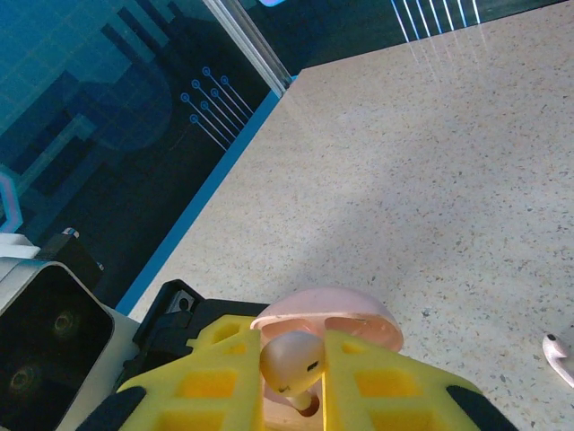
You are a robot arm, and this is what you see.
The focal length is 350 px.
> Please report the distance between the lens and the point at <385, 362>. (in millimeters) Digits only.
72
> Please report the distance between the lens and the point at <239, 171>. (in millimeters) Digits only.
657
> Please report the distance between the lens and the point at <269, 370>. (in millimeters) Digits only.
81
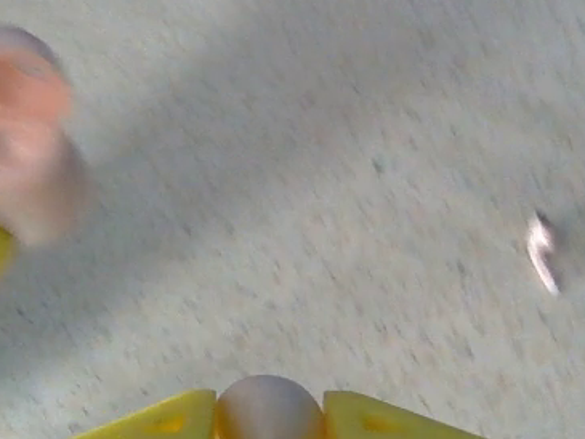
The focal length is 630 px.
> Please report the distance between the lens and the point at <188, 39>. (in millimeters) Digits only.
428
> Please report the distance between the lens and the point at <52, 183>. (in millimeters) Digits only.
133
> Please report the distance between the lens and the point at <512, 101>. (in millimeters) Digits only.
322
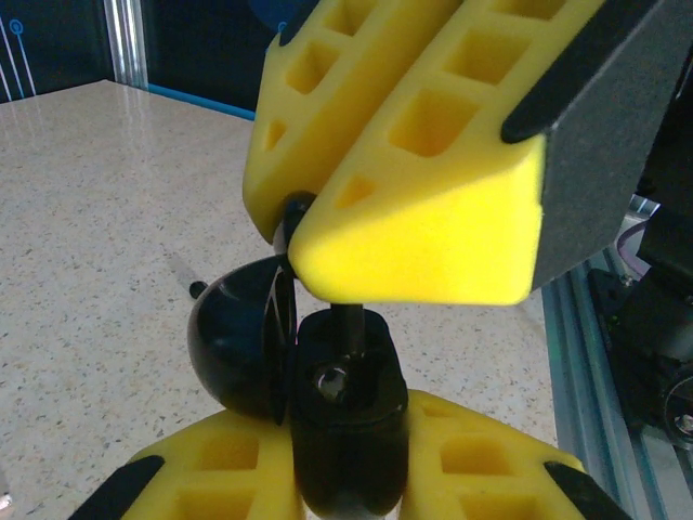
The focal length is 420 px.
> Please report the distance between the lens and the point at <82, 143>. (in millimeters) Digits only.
500
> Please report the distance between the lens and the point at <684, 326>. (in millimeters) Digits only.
314
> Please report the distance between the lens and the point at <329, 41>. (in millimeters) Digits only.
78
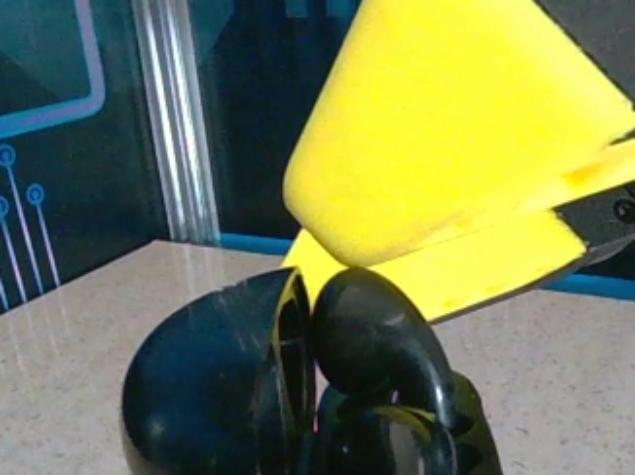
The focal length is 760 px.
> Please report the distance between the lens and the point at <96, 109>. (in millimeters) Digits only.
742
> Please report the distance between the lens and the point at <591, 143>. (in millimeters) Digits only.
76
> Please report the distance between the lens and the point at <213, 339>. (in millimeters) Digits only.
72
